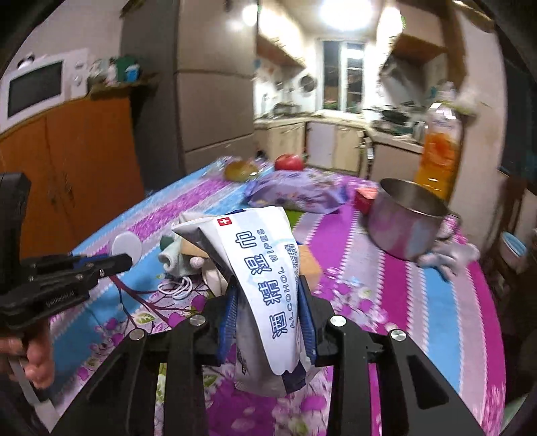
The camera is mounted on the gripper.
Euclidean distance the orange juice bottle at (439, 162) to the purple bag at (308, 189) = 29 cm
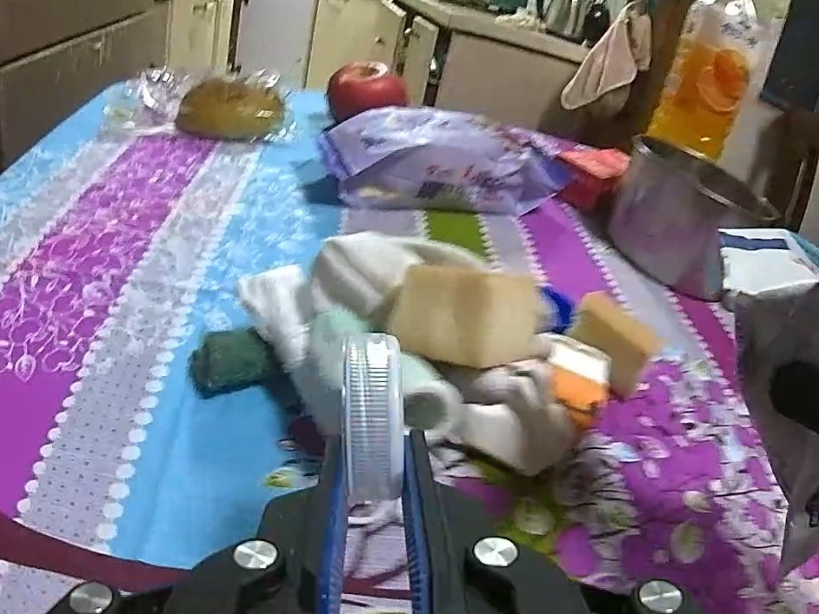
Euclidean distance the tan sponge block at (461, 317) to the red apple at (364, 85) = 35 cm
